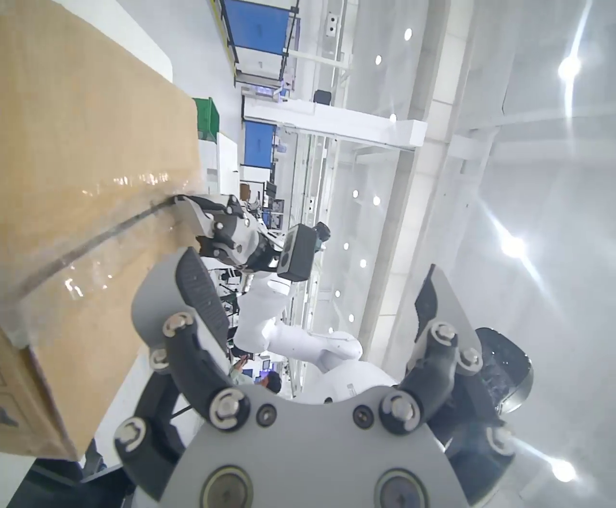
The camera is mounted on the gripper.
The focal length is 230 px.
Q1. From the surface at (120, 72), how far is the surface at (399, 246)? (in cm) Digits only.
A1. 570.8

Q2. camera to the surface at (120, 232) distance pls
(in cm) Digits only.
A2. 16.1

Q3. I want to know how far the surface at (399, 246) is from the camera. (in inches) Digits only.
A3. 213.9

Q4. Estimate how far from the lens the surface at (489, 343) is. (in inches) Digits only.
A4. 20.4

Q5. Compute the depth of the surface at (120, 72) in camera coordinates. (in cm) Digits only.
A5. 14.1

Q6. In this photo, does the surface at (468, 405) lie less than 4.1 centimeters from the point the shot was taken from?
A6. No.

